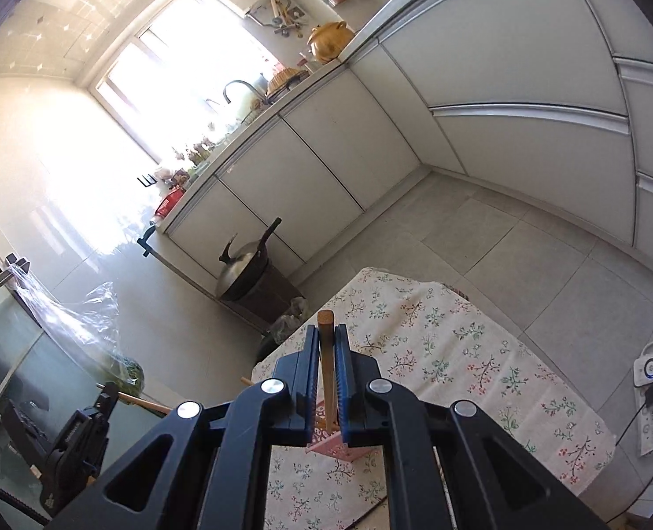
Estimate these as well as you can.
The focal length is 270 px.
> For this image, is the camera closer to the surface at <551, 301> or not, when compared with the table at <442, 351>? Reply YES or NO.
NO
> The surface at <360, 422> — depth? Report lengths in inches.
~2.7 inches
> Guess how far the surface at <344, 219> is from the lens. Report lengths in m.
~1.372 metres
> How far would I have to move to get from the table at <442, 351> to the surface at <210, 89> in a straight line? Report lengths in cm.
~196.7 centimetres
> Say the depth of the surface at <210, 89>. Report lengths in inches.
~57.1 inches
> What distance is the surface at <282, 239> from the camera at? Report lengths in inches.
~53.0 inches
